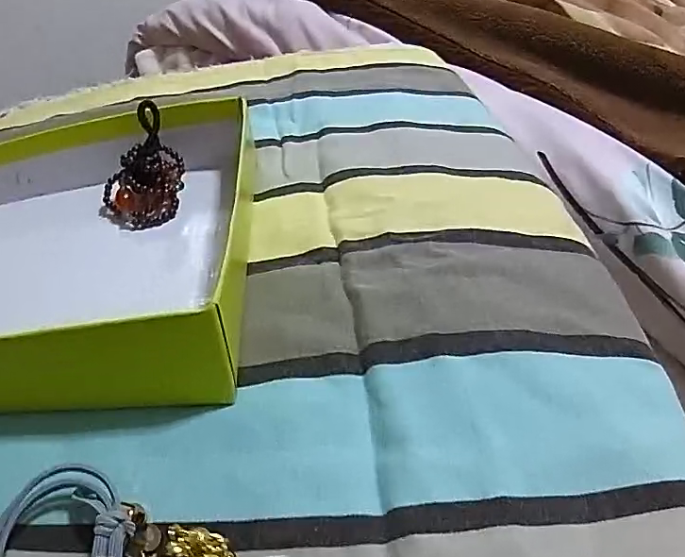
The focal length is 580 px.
From the camera, how far is the spot at (545,518)? Answer in a sentence. Answer: It's roughly 123 millimetres from the lens.
does the spot at (3,102) exceed 700 millimetres in distance from the camera
True or false? Answer: True.
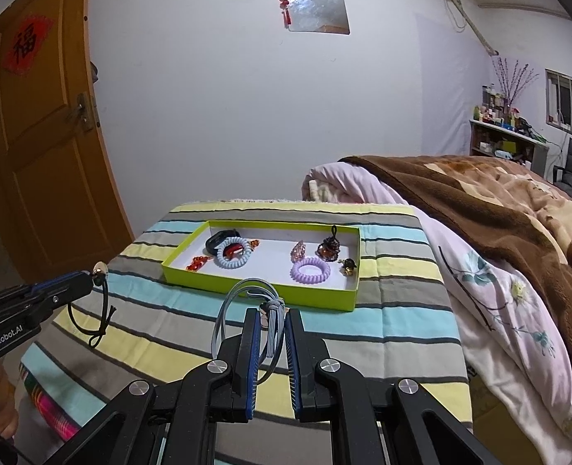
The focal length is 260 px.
From the camera, how far is the spot at (99,76)? Answer in a sentence. Answer: It's roughly 912 millimetres from the lens.
does the spot at (203,263) exceed 290 millimetres in distance from the camera
True or false? Answer: True.
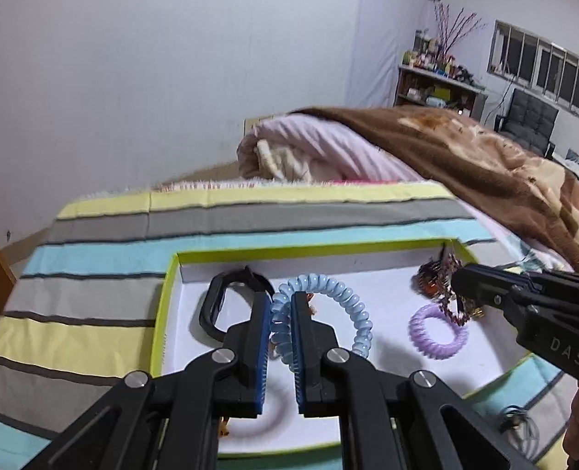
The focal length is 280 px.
From the camera, how far is the spot at (255,76)? Answer in a sentence. Answer: It's roughly 1188 millimetres from the lens.
does the spot at (325,424) exceed 70 millimetres in distance from the camera
True or false? Answer: True.
